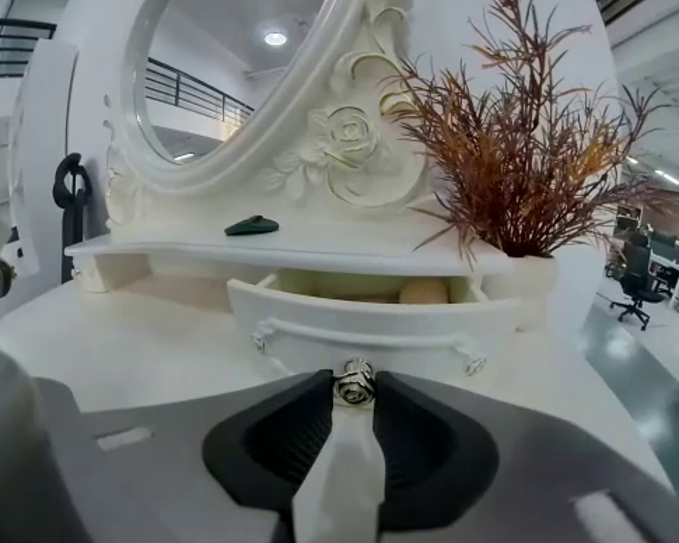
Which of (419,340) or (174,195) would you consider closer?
(419,340)

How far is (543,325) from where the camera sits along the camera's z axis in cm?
16.9

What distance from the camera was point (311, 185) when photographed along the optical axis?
24.5 centimetres

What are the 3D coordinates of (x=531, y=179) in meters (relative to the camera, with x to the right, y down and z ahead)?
(0.145, -0.071, 0.117)

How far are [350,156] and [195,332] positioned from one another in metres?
0.250

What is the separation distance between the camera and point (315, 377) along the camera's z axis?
0.097 metres

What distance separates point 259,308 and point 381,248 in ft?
0.284

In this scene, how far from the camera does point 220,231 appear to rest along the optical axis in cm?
22.7

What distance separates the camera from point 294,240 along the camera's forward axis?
0.170m

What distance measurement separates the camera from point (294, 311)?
118 mm

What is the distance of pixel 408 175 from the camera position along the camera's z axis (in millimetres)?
212

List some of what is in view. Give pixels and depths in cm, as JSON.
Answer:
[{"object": "dried reddish plant", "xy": [522, 171], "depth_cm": 11.9}]

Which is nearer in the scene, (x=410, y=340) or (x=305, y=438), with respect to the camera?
(x=305, y=438)

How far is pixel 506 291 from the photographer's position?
0.490 ft

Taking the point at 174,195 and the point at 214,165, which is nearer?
the point at 214,165

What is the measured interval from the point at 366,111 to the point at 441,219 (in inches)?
5.75

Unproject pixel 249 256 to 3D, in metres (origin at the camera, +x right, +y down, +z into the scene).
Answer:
(-0.067, -0.011, 0.154)

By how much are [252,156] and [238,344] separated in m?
0.218
